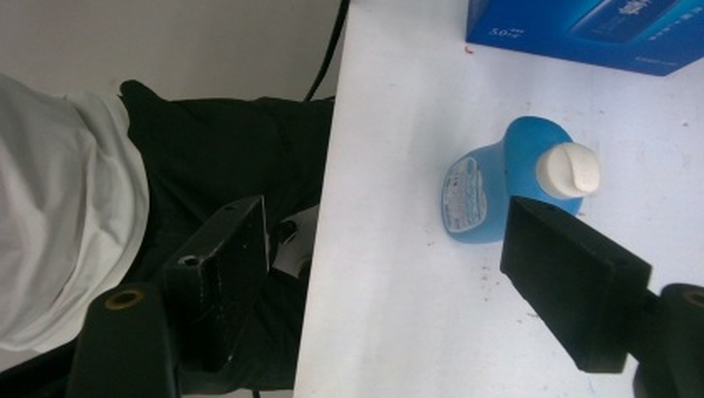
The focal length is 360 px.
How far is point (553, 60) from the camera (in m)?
0.426
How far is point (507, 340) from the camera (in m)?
0.375
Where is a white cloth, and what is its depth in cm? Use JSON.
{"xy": [73, 194], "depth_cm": 39.5}
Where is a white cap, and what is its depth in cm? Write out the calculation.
Position in the image: (568, 163)
Edge pixels: (567, 143), (567, 198)
Size in the image = 198 − 143 = 55 px
Actual size ≈ 3.2 cm
Distance = focal length × actual size ÷ size in the image = 360 × 3.2 ÷ 55 = 20.9 cm
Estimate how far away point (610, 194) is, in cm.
40.5
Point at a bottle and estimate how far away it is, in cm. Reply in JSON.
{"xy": [537, 166], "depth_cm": 22.2}
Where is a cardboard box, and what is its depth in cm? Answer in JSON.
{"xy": [630, 35], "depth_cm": 36.8}
